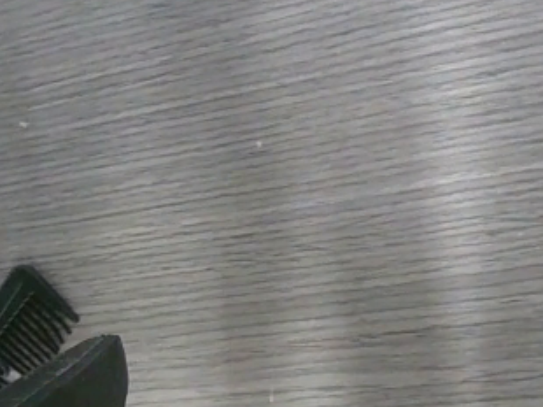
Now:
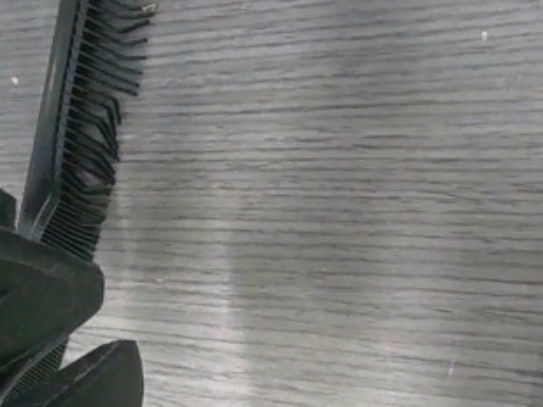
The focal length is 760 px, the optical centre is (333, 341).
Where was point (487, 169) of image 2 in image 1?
[275, 238]
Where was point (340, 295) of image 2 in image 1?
[178, 353]
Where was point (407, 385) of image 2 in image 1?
out of view
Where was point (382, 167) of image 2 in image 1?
[198, 247]
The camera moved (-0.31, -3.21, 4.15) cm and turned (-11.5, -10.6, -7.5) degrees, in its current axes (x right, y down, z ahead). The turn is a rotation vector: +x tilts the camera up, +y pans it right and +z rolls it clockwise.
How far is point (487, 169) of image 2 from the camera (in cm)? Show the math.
In image 1: (275, 238)
Lens distortion: small
Without the rotation = (275, 238) rotated by (11.5, 10.6, 7.5) degrees = (442, 77)
Disparity in y = 77 - 169 = -92 px
Pixels from centre = 77 - 341 = -264 px
Depth = (focal length * move down - pixels from centre * move ahead) / disparity = (760 * (-3.21) - (-264) * 4.15) / (-92) = (-2439.6 - (-1095.6)) / (-92) = -1344 / (-92) = 14.6 cm
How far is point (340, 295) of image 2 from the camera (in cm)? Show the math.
In image 1: (178, 353)
Lens distortion: small
Without the rotation = (178, 353) rotated by (11.5, 10.6, 7.5) degrees = (329, 189)
Disparity in y = 189 - 295 = -106 px
Pixels from centre = 189 - 341 = -152 px
Depth = (focal length * move down - pixels from centre * move ahead) / disparity = (760 * (-3.21) - (-152) * 4.15) / (-106) = (-2439.6 - (-630.8)) / (-106) = -1808.8 / (-106) = 17.1 cm
